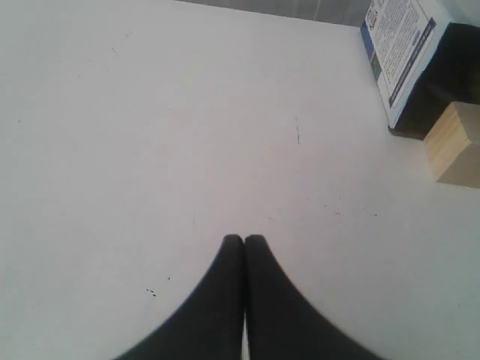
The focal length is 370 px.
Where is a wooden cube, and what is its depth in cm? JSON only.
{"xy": [452, 142], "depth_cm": 37.6}
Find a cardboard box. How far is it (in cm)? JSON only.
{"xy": [422, 43], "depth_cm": 38.2}
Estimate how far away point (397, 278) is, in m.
0.317
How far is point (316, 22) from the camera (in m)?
0.637
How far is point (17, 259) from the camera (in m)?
0.285
